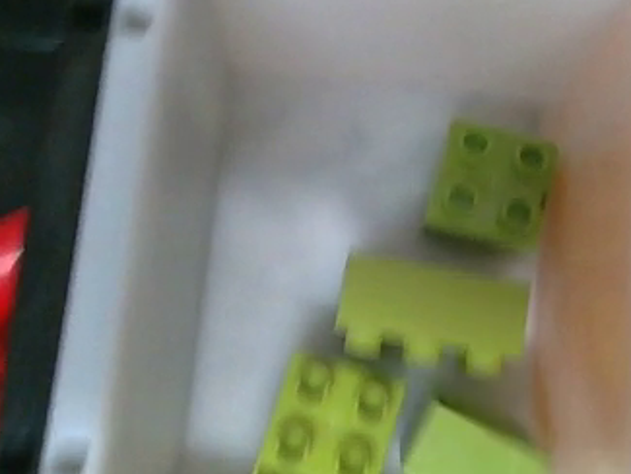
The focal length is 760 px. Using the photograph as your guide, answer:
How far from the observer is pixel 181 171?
7.18 inches

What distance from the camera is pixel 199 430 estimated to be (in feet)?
0.716

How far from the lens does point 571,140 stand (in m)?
0.201

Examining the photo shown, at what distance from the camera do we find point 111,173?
0.152 m

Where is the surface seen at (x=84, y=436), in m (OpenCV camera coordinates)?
(-0.042, 0.037, 0.143)

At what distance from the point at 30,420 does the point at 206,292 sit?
0.086 meters

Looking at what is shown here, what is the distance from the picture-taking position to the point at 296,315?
22.3 centimetres

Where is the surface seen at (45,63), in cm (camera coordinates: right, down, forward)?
(-8.1, -5.2, 23.9)

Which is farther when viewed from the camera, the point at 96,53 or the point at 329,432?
the point at 329,432

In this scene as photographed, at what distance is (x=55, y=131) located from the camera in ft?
0.507

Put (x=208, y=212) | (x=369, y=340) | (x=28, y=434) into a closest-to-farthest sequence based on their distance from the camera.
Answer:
(x=28, y=434) → (x=369, y=340) → (x=208, y=212)

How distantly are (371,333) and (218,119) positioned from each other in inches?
3.05

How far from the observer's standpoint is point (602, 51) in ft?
0.596

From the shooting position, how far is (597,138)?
0.180 meters

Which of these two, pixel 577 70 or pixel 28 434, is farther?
pixel 577 70

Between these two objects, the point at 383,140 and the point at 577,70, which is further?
the point at 383,140

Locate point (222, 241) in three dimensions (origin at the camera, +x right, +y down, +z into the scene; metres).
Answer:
(-0.027, 0.002, 0.228)

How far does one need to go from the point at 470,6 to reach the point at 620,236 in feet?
0.218

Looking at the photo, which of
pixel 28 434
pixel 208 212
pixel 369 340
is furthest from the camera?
pixel 208 212

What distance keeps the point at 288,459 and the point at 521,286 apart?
74mm

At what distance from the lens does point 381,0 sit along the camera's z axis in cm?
18.3

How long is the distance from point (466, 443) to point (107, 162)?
0.334 ft

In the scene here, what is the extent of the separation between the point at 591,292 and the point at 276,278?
9.2 centimetres
